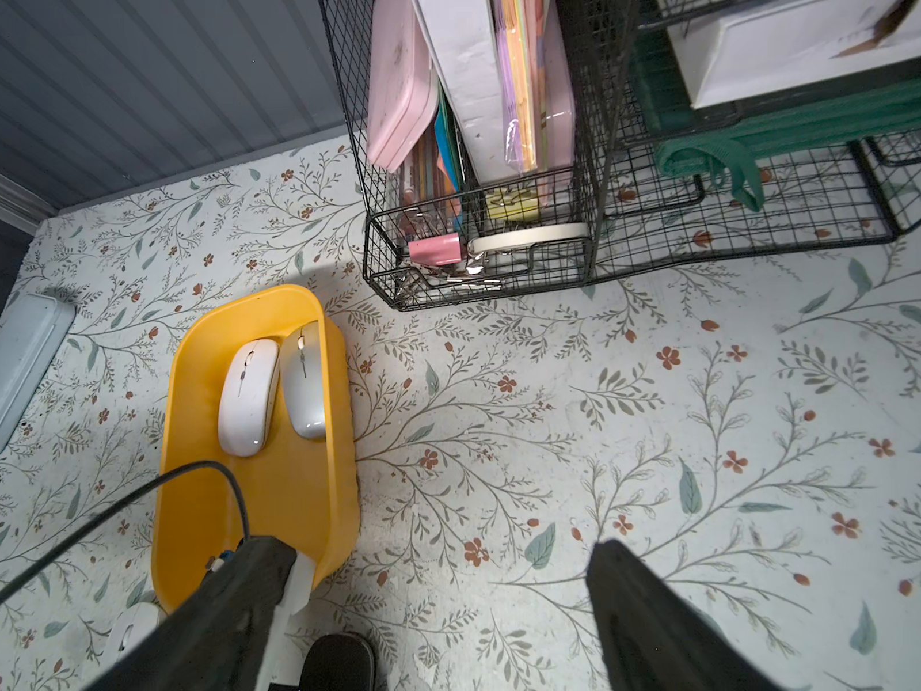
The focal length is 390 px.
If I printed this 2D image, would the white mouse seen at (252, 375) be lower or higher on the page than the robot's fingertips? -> higher
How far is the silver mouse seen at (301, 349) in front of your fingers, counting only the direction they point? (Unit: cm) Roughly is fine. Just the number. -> 27
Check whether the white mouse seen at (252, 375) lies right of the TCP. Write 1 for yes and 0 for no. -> 0
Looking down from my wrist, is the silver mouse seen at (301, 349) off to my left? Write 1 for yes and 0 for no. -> 1
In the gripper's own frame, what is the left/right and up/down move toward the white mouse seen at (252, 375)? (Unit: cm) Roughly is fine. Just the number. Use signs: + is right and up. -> -18, -11
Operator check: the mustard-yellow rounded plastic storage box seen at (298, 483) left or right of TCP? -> left
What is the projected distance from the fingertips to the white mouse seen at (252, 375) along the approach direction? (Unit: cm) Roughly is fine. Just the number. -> 26
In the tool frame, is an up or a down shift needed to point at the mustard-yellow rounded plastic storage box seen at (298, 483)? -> down
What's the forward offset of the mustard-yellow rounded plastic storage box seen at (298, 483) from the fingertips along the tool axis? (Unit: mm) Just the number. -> 208
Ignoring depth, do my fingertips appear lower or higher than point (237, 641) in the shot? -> higher
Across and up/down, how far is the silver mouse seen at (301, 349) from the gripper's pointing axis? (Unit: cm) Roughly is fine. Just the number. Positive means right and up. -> -13, -9
